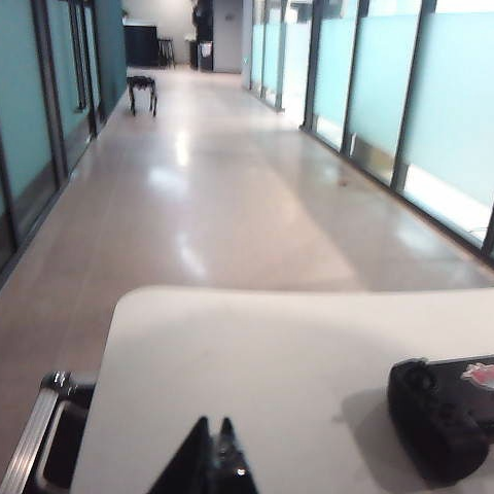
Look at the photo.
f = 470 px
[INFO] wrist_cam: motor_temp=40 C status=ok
Q: Give the distance from the end effector fingertips to the remote control located at x=481, y=395. Round it.
A: Roughly 39 cm.
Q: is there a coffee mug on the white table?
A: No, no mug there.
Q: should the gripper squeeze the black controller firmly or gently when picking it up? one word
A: Gently
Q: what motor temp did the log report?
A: The log reported a motor temp of 40 C.
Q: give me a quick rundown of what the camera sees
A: A white tabletop is in the foreground with a black handheld device on its right side and dark gripper tips at the bottom edge. Beyond it is a long hallway with a shiny floor and frosted glass panels along the sides. A dark legged object stands on the floor further down on the left.
